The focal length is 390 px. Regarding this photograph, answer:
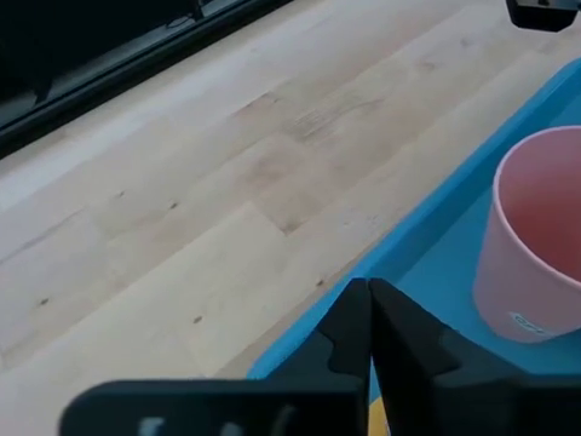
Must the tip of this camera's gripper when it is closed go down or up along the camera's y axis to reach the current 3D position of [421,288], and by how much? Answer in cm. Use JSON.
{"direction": "down", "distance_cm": 2.7}

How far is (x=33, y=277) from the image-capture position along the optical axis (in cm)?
31.7

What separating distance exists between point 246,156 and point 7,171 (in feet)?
0.74

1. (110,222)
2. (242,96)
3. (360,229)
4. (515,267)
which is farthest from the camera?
(242,96)

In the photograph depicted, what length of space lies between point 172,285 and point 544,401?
0.28 metres

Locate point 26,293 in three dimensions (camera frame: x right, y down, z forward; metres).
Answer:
(-0.197, 0.057, 0.310)

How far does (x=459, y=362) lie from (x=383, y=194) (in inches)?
9.95

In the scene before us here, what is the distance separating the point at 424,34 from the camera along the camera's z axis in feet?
1.31

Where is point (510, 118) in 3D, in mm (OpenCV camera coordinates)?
(174, -79, 295)

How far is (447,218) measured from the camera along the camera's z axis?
0.886 feet

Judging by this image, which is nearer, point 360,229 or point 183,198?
point 360,229

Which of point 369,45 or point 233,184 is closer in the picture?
point 233,184

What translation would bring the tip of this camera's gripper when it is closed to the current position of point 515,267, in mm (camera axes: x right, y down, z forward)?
(75, 1, 50)

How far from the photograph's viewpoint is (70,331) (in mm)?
287

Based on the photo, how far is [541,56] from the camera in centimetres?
35.6

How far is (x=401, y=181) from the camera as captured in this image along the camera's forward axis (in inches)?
12.08

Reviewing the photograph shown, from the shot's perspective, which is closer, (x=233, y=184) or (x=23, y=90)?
(x=233, y=184)

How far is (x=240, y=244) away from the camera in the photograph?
30.2cm

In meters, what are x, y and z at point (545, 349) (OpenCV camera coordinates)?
(0.153, 0.079, 0.219)

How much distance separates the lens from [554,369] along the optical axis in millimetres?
213

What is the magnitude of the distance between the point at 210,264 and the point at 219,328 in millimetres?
50

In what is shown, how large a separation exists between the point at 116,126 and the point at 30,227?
0.392 feet

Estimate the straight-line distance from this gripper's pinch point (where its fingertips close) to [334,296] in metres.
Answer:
0.13

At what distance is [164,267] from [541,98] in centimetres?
32.8

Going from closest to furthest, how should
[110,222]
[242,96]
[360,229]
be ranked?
1. [360,229]
2. [110,222]
3. [242,96]

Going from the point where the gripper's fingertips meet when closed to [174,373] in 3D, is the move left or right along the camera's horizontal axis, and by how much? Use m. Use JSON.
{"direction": "left", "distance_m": 0.094}

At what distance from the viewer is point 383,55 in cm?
39.2
